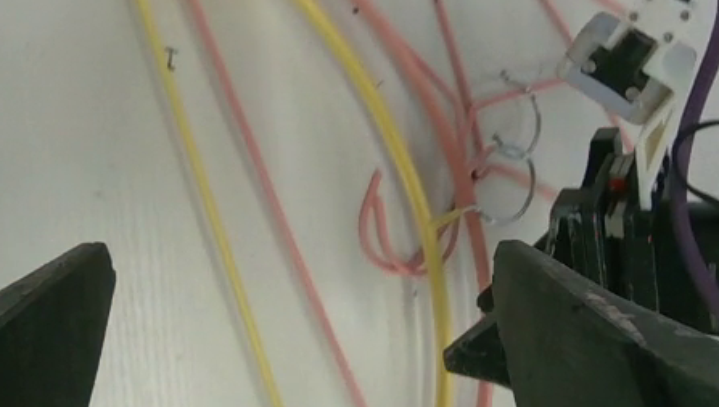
Would you say the surface at (291, 140) is behind the surface at (465, 229), depth-wise, from the camera's view? True or false?
Answer: False.
Next: the surface at (444, 78) or the surface at (139, 84), which is closer to the camera?
Answer: The surface at (139, 84).
How far away does the surface at (481, 230) sit from the point where this was shot?
Answer: 17.4 in.
What's the distance between the surface at (616, 266) and the surface at (504, 8)?
Answer: 8.9 in.
What is the true 3D distance from the surface at (481, 230) to the surface at (465, 229)?
Answer: 0.5 in.
